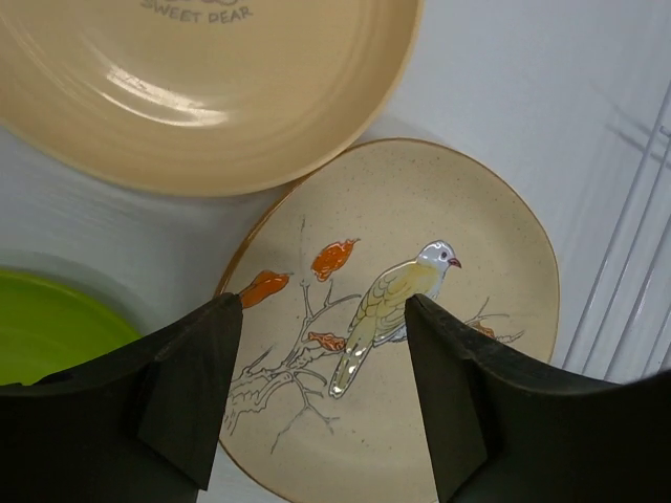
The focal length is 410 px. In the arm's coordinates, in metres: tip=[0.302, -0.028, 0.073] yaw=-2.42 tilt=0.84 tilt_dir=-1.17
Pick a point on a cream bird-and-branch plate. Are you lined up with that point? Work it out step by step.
Cream bird-and-branch plate: at (402, 219)
Where the gripper would land, going straight down: (290, 280)
Offset right in the picture ≈ 0.063 m
Offset up in the picture ≈ 0.029 m
Picture right, in the arm's axes = (cos(yaw), sin(yaw)) = (cos(-2.42), sin(-2.42)) = (-0.751, -0.661)
Picture up, in the arm's axes = (-sin(yaw), cos(yaw)) = (0.661, -0.751)
Move = offset right × picture right + offset up × picture up = 0.063 × (-0.751, -0.661) + 0.029 × (0.661, -0.751) = (-0.028, -0.063) m
New position = tip + move = (0.302, -0.028) + (-0.028, -0.063) = (0.274, -0.091) m
Length of the move = √((-0.028)² + (-0.063)²) = 0.069 m
Lined up (within 0.02 m)? 0.069 ≥ 0.02, so no
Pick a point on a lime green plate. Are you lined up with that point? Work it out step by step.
Lime green plate: at (55, 329)
Where the gripper would land, going straight down: (290, 280)
Offset right in the picture ≈ -0.100 m
Offset up in the picture ≈ -0.015 m
Picture right, in the arm's axes = (cos(yaw), sin(yaw)) = (cos(-2.42), sin(-2.42)) = (-0.751, -0.661)
Picture up, in the arm's axes = (-sin(yaw), cos(yaw)) = (0.661, -0.751)
Move = offset right × picture right + offset up × picture up = -0.100 × (-0.751, -0.661) + (-0.015) × (0.661, -0.751) = (0.065, 0.077) m
New position = tip + move = (0.302, -0.028) + (0.065, 0.077) = (0.367, 0.049) m
Length of the move = √(0.065² + 0.077²) = 0.101 m
Lined up (within 0.02 m)? 0.101 ≥ 0.02, so no
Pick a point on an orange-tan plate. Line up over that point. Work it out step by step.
Orange-tan plate: at (169, 96)
Where the gripper would land, going straight down: (290, 280)
Offset right in the picture ≈ -0.051 m
Offset up in the picture ≈ 0.082 m
Picture right, in the arm's axes = (cos(yaw), sin(yaw)) = (cos(-2.42), sin(-2.42)) = (-0.751, -0.661)
Picture up, in the arm's axes = (-sin(yaw), cos(yaw)) = (0.661, -0.751)
Move = offset right × picture right + offset up × picture up = -0.051 × (-0.751, -0.661) + 0.082 × (0.661, -0.751) = (0.093, -0.028) m
New position = tip + move = (0.302, -0.028) + (0.093, -0.028) = (0.395, -0.056) m
Length of the move = √(0.093² + (-0.028)²) = 0.097 m
Already lined up (within 0.02 m)? 0.097 ≥ 0.02, so no
